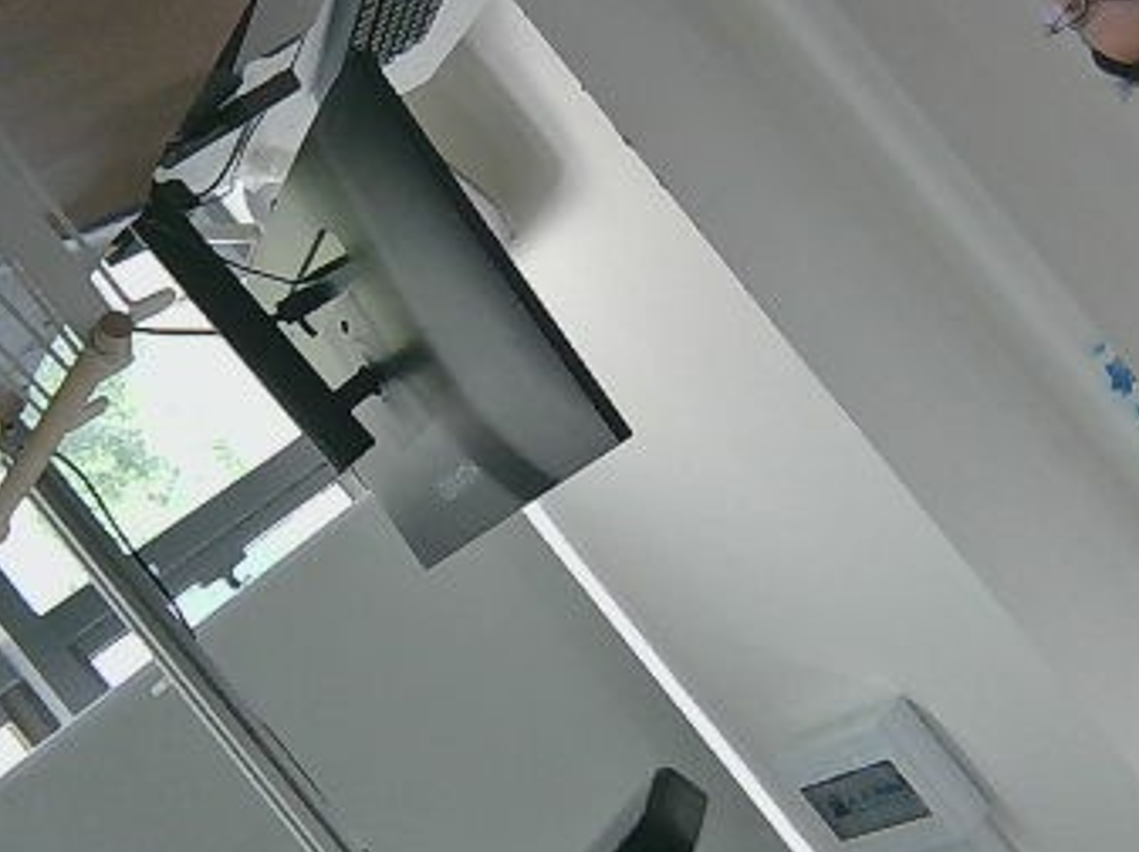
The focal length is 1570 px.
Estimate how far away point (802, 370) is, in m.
2.407
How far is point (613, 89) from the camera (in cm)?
243.4
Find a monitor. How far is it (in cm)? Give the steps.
Location: (427, 346)
Edge pixels: (284, 183), (510, 512)
Apparent span = sqrt((510 - 284)**2 + (512 - 183)**2) = 399 px
Actual span ~ 31.1 cm
Distance = focal length * actual span / apparent span = 1570 * 31.1 / 399 = 122.4 cm
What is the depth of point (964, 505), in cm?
241.8
